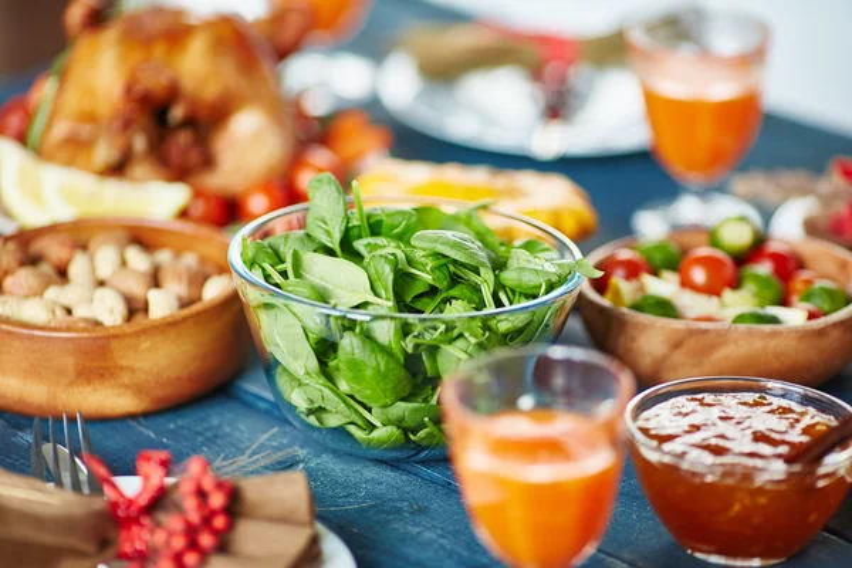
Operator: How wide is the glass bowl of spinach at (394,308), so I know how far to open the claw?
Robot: 18.7 centimeters
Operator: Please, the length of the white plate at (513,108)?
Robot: 22.1 centimeters
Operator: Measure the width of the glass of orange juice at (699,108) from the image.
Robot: 8.4 centimeters
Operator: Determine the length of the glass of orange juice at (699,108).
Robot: 15.4 centimeters
